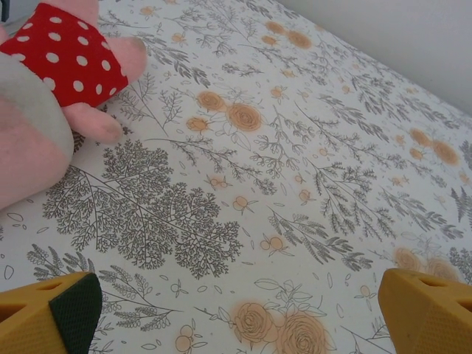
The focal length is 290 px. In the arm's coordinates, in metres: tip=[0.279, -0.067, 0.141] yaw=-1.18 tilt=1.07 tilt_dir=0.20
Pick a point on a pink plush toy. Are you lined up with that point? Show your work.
Pink plush toy: at (33, 125)
Spot straight below the gripper: (177, 332)
Error right in the image ≈ -0.108 m
Error up in the image ≈ 0.102 m
Image right, in the arm's axes = (cos(yaw), sin(yaw)) = (cos(-1.18), sin(-1.18)) = (0.381, -0.925)
Image up, in the arm's axes = (-sin(yaw), cos(yaw)) = (0.925, 0.381)
Move = error right × image right + error up × image up = -0.108 × (0.381, -0.925) + 0.102 × (0.925, 0.381) = (0.053, 0.139) m
Target = tip + move = (0.279, -0.067) + (0.053, 0.139) = (0.332, 0.072) m
Length of the move = √(0.053² + 0.139²) = 0.149 m
Lined up (within 0.02 m)? 0.149 ≥ 0.02, so no
